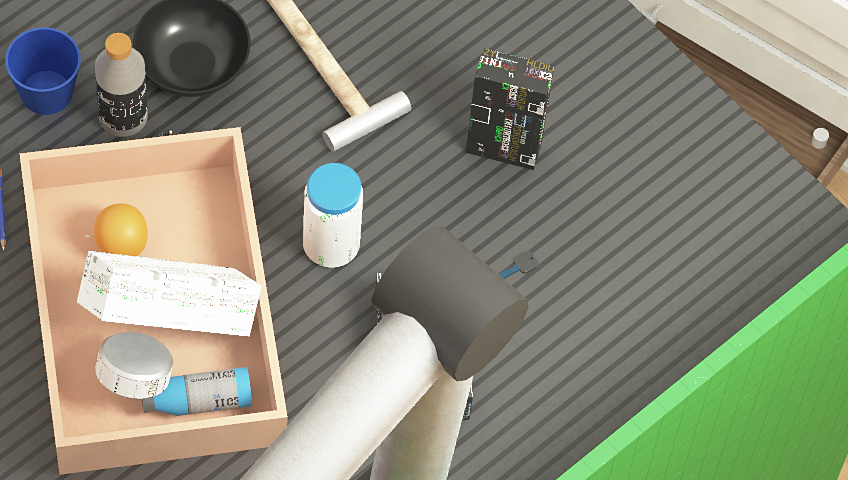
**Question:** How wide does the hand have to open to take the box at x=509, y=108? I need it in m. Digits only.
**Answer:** 0.09

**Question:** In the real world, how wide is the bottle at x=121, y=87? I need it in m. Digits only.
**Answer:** 0.06

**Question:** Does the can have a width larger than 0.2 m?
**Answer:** nope

